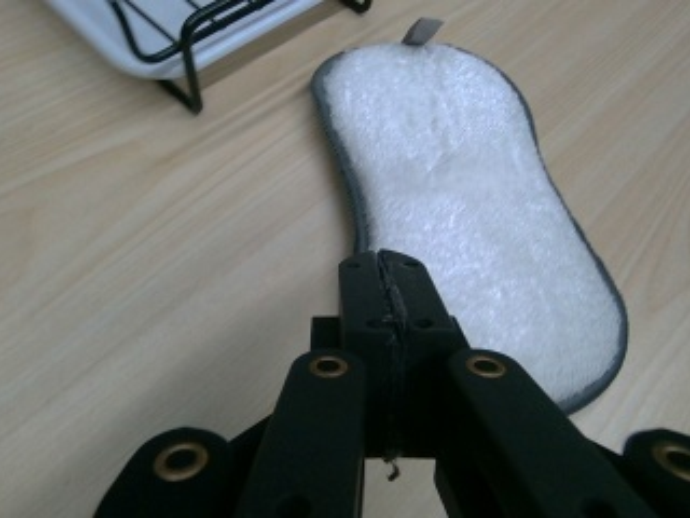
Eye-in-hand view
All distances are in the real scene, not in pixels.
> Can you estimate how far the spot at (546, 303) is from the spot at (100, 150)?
approximately 0.179 metres
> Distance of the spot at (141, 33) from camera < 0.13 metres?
no
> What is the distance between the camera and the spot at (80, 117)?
approximately 0.186 metres
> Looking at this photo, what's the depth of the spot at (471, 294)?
approximately 0.166 metres
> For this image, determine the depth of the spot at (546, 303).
approximately 0.172 metres
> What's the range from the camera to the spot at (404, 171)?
approximately 0.182 metres
